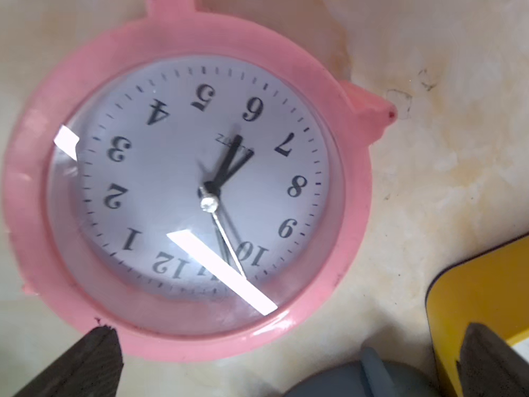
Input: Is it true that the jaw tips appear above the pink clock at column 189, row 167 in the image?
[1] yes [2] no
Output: [2]
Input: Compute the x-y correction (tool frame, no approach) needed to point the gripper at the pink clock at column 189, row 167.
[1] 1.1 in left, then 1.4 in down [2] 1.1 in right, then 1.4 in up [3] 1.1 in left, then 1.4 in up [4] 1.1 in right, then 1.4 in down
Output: [3]
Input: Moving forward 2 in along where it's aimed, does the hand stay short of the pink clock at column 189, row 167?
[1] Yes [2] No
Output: [2]
